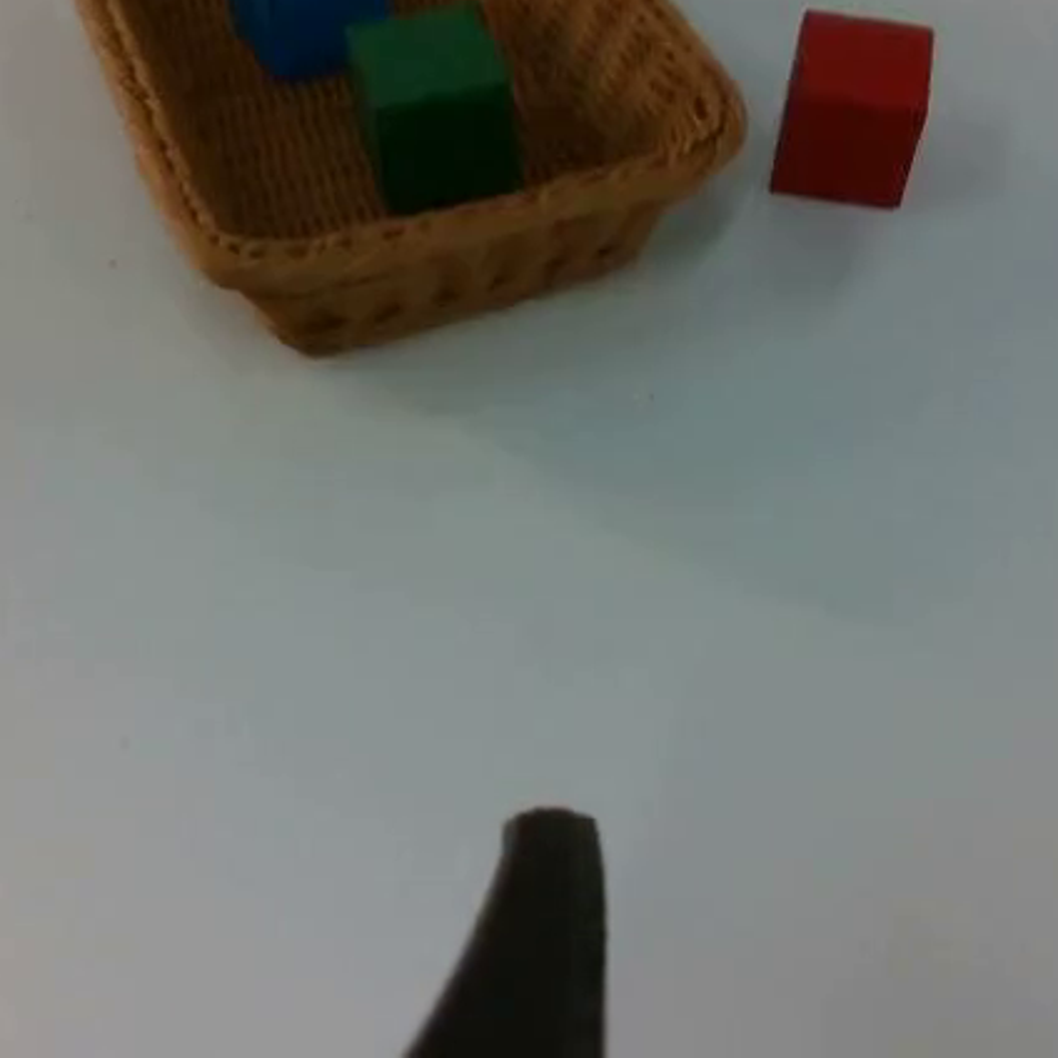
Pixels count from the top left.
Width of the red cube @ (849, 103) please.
4.8 cm or so.
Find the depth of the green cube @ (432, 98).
Approximately 51.4 cm.
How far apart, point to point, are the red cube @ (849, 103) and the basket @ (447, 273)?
approx 16.0 cm
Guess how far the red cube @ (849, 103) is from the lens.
It's 53.7 cm away.
